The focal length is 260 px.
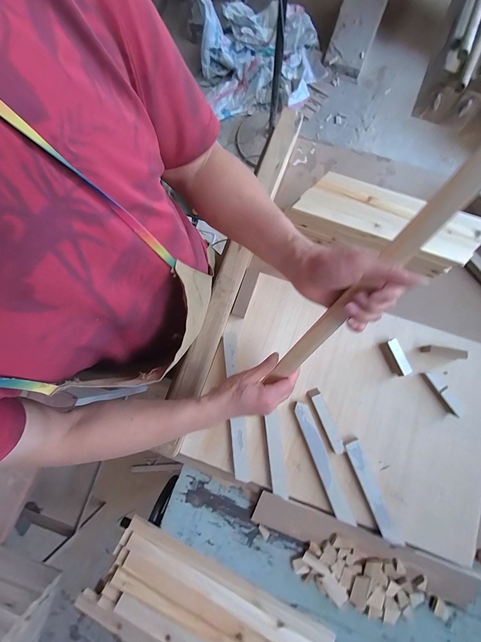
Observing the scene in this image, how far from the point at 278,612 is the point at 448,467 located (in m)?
0.43

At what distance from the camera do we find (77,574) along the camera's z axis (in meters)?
1.34

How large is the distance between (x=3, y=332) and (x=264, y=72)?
2.09 meters

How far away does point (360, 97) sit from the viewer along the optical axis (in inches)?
66.01

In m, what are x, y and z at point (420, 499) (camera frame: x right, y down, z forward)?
(0.339, 0.336, 0.490)

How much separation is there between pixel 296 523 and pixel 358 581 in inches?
6.15

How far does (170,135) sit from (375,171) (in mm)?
598

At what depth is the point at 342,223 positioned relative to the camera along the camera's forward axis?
52.1cm

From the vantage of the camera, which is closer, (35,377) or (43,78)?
(43,78)

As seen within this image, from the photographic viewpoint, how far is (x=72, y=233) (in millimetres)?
185

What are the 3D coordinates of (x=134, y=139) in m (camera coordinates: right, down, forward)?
(-0.084, -0.144, 0.207)

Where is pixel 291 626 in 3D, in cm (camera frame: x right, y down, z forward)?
(9.7, 58.4, 49.8)

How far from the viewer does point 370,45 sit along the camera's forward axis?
172.6cm

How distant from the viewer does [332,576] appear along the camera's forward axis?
1.695 ft

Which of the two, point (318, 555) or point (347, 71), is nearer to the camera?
point (318, 555)

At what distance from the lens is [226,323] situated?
570 millimetres

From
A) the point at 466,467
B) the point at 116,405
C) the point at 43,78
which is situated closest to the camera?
the point at 43,78

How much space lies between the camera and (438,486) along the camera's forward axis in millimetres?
492

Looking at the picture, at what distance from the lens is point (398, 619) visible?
502mm

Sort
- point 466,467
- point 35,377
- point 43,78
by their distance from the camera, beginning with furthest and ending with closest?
point 466,467
point 35,377
point 43,78

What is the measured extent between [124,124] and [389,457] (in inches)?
26.01

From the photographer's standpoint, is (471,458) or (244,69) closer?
(471,458)

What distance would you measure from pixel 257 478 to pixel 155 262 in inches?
18.33
